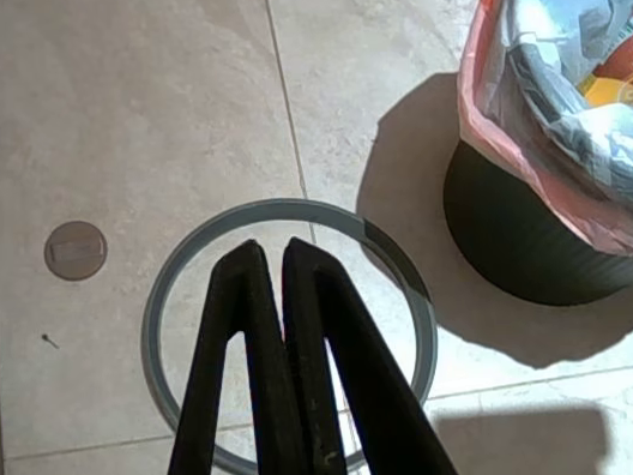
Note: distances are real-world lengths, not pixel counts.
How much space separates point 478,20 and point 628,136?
0.119m

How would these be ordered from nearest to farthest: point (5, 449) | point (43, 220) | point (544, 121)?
point (544, 121), point (5, 449), point (43, 220)

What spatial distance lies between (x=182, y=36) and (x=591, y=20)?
1.312ft

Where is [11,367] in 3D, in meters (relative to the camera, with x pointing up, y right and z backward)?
(-0.114, -0.271, -0.650)

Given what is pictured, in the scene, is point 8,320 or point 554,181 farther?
point 8,320

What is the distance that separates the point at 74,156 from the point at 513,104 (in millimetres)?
426

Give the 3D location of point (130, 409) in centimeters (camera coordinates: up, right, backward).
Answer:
(-14.9, -16.4, -65.2)

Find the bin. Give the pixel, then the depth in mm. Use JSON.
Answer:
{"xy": [524, 244], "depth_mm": 654}

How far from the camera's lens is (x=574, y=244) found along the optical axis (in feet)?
2.034

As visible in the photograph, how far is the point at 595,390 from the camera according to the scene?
70.6 cm

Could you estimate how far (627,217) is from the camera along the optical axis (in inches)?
18.55

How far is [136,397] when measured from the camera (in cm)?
65.6

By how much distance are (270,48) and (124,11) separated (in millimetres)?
157

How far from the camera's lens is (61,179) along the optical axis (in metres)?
0.721

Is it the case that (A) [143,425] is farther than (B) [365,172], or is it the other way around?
(B) [365,172]

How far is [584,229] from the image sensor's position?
497 millimetres

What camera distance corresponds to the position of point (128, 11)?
31.80 inches

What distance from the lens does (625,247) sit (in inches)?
19.62
